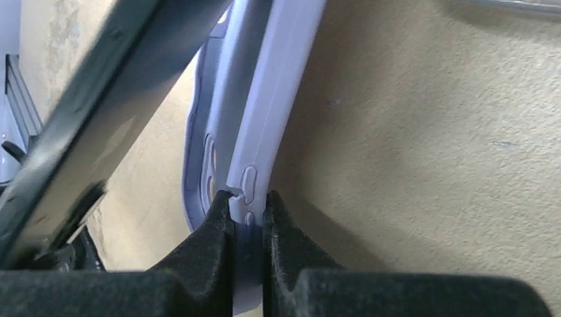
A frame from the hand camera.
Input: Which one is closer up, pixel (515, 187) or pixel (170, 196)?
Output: pixel (515, 187)
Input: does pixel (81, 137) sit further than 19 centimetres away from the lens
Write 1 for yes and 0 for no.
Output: 0
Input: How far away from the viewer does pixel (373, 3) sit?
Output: 12.6 centimetres
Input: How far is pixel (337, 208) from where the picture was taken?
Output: 14.2 centimetres
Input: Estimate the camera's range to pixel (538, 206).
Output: 9.8 centimetres
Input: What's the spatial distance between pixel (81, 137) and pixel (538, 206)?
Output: 10.4 centimetres
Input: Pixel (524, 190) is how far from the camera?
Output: 10.0 centimetres
